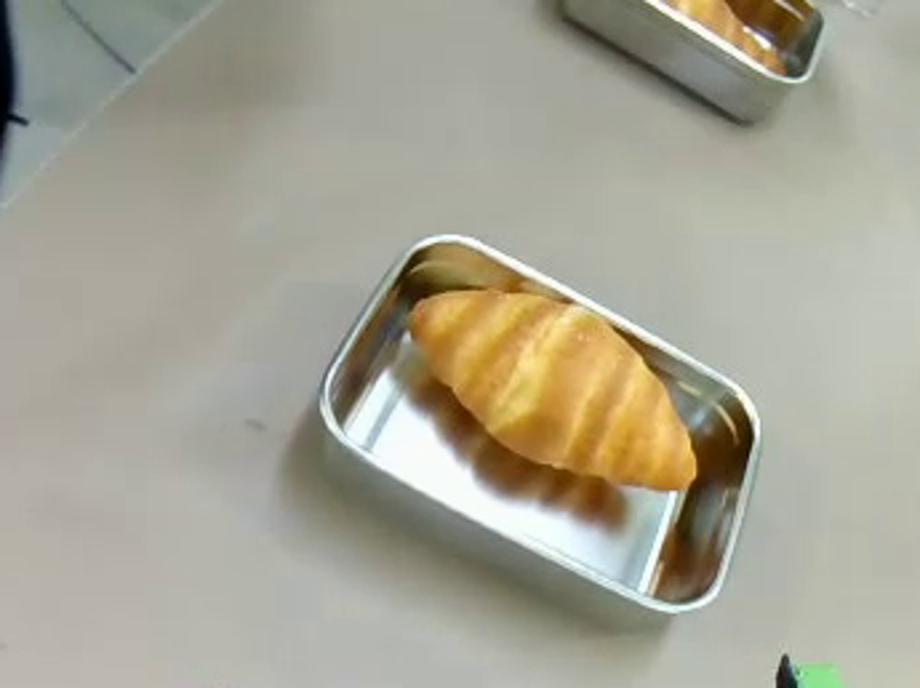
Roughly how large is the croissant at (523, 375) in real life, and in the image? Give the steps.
True size ≈ 11.8 cm
Endpoints: (421, 350), (675, 413)
Apparent size = sqrt((675 - 421)^2 + (413 - 350)^2) = 262 px
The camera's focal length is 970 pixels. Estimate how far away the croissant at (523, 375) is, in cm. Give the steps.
Depth = focal length * true size / apparent size = 970 * 11.8 / 262 = 43.7 cm
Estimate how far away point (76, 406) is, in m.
0.398
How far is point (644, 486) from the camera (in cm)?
43.8
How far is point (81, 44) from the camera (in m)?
1.676
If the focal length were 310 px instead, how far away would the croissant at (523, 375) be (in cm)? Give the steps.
Depth = focal length * true size / apparent size = 310 * 11.8 / 262 = 14.0 cm
